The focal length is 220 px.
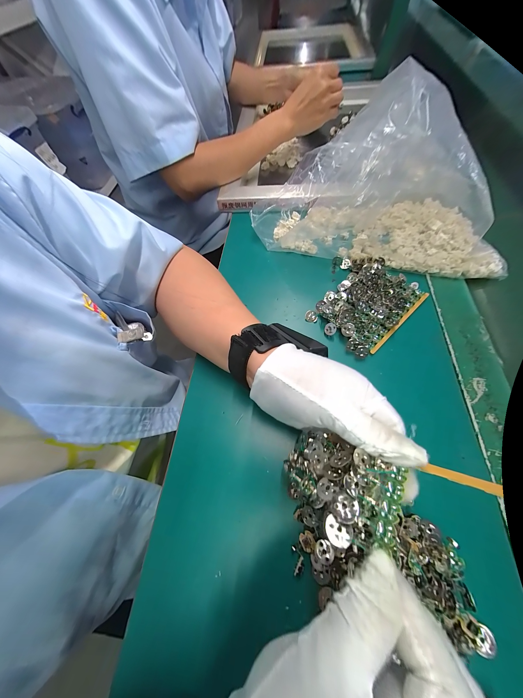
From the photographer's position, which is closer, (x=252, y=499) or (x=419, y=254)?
(x=252, y=499)

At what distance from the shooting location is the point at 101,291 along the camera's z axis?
0.220 m

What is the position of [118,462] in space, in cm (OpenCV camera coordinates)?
(-12.9, 10.2, 19.7)

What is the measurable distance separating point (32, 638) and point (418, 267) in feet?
1.655

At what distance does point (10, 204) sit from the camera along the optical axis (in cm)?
14.9

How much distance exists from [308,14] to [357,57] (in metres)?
1.152

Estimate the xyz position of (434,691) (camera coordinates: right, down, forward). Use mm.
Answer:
(67, 132, 85)

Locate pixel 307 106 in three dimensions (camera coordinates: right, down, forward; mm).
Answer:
(82, -431, 390)

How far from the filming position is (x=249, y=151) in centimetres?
38.6

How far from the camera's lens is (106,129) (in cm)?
34.1

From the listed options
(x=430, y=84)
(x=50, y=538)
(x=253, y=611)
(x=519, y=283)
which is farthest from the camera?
(x=519, y=283)

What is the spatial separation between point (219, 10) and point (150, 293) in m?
0.710

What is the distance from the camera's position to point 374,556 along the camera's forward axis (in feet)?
0.362

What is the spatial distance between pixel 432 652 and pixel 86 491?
0.723 ft

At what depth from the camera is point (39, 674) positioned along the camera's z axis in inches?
5.90

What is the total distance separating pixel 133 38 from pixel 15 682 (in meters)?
0.619

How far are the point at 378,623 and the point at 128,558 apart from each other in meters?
0.244

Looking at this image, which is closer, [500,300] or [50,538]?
[50,538]

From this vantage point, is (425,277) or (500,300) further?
(500,300)

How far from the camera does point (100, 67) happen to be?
28.9 centimetres

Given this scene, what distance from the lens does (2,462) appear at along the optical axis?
0.471ft

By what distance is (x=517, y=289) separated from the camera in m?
0.516

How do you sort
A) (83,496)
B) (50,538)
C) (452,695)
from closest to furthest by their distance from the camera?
(452,695)
(50,538)
(83,496)
